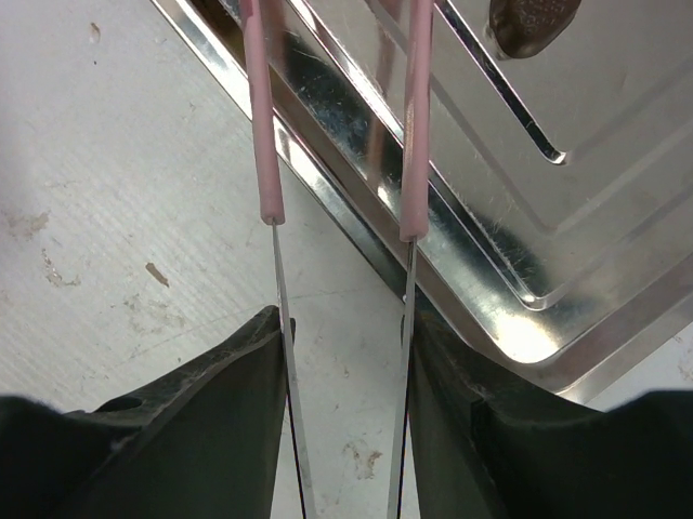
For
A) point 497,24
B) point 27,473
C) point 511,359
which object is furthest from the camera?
point 511,359

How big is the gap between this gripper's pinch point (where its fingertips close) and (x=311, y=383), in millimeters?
70

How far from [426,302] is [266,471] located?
0.360ft

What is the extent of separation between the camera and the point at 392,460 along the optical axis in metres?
0.213

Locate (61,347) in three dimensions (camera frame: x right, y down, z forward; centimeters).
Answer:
(-12.1, 3.8, 20.0)

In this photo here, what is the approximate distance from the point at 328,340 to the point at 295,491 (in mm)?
75

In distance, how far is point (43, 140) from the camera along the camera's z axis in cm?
18.6

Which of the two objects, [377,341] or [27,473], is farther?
[377,341]

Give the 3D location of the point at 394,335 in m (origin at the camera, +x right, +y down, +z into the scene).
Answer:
(0.021, 0.033, 0.205)

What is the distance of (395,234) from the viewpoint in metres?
0.195

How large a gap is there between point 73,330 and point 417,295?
147 millimetres

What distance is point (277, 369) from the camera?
0.123m

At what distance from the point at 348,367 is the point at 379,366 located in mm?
14

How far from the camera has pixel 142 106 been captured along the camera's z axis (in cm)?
18.5

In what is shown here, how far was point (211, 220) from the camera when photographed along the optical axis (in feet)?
0.635

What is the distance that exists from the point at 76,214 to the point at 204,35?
0.289 ft

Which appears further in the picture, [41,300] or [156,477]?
[41,300]

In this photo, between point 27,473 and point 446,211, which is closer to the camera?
point 27,473

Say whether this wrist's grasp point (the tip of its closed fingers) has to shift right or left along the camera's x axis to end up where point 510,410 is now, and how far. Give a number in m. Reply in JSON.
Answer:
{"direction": "right", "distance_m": 0.024}

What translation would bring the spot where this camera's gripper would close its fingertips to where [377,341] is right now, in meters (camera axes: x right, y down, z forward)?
(0.014, 0.018, 0.056)

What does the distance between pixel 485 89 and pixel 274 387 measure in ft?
0.472

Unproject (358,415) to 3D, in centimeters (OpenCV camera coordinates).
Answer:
(0.6, 7.0, 21.1)

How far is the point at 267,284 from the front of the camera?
0.199 metres

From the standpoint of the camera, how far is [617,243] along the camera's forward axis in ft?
0.662

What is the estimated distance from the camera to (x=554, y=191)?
19.7cm

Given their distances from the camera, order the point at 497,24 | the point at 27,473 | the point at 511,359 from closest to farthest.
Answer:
the point at 27,473 < the point at 497,24 < the point at 511,359

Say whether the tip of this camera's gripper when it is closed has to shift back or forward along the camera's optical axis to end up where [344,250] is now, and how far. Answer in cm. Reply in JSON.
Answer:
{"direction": "forward", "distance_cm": 4.9}
